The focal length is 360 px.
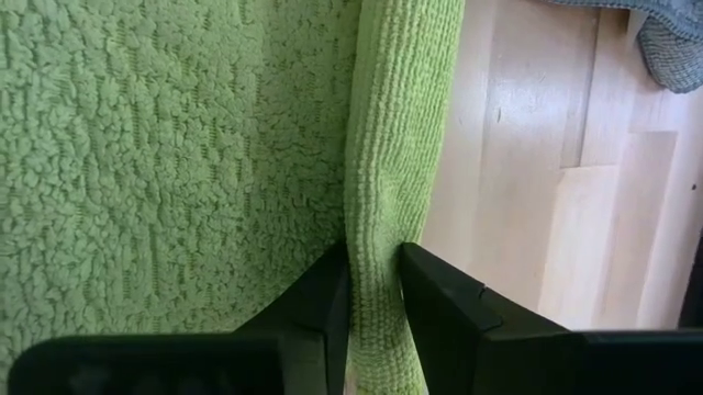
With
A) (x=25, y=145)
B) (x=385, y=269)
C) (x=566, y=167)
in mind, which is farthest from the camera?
(x=566, y=167)

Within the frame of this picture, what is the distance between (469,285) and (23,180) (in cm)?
9.5

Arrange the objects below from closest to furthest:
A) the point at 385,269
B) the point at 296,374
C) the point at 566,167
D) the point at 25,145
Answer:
the point at 296,374 → the point at 25,145 → the point at 385,269 → the point at 566,167

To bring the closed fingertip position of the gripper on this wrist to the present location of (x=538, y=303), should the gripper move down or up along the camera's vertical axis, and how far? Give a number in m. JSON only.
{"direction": "down", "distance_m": 0.027}

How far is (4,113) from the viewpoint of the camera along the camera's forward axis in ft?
0.224

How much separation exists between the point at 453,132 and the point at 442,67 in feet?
0.081

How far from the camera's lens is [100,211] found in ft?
0.256

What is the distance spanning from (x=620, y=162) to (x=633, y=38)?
51mm

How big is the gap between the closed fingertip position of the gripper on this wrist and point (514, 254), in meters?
0.061

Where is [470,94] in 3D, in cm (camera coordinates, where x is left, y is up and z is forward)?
(-3.8, 3.3, 11.4)

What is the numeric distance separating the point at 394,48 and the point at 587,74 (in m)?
0.093

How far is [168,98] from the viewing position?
0.256 feet

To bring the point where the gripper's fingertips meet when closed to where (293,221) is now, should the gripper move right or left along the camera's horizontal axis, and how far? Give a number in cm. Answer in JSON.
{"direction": "left", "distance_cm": 2.7}

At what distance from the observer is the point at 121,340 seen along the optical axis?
3.4 centimetres

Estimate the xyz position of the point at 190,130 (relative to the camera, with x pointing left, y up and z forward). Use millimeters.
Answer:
(38, 16, 82)

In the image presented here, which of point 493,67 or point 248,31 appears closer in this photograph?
point 248,31

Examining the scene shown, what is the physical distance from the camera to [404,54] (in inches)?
3.45

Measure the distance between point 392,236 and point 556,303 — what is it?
107 mm

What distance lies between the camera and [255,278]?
95 mm

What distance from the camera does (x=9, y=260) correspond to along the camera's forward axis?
7.4cm

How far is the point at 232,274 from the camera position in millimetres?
93

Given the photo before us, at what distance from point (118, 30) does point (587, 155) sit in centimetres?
16.3

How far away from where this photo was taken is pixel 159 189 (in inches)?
3.22

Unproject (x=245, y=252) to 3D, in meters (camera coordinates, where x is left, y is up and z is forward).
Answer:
(0.028, -0.014, 0.093)

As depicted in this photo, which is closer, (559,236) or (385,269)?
(385,269)

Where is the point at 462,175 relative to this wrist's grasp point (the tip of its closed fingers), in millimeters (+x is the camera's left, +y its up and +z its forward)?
(-26, 27, 10)

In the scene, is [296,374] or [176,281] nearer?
[296,374]
